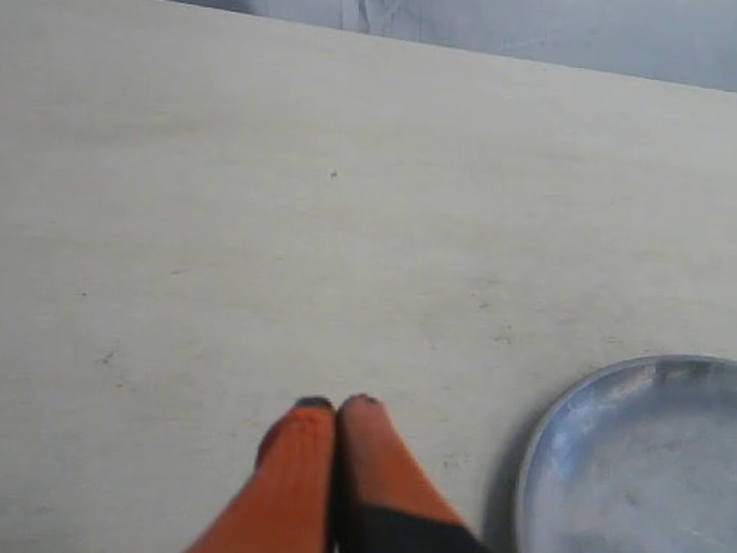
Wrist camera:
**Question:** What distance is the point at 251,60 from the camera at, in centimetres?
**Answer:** 49.6

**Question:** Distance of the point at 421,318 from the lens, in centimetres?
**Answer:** 33.4

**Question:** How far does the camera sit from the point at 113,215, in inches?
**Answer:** 13.7

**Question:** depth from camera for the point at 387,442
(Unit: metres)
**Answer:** 0.100

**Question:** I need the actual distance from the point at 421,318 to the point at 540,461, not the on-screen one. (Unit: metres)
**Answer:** 0.085

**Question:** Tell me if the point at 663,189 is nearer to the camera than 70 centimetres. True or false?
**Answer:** true

